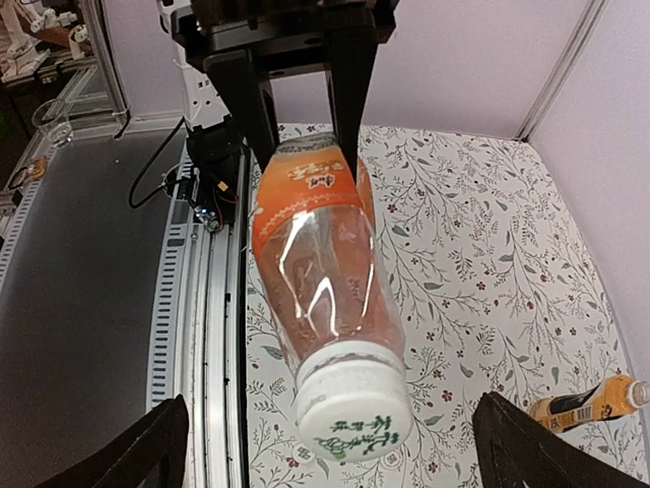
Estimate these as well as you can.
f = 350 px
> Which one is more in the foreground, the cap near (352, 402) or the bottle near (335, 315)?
cap
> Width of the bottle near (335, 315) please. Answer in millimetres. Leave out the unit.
39
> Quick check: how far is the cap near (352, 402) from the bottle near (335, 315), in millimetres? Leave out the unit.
29
